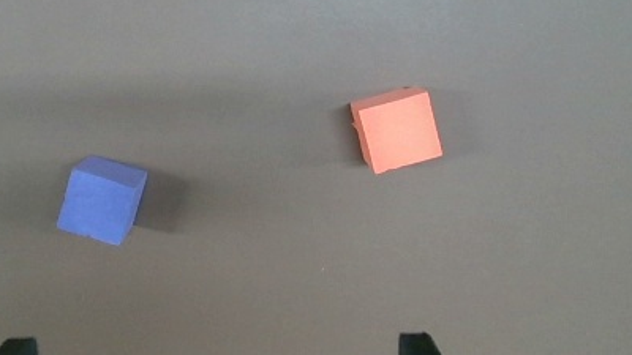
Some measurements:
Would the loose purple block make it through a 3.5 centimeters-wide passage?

No.

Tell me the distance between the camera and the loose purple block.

54.8 centimeters.

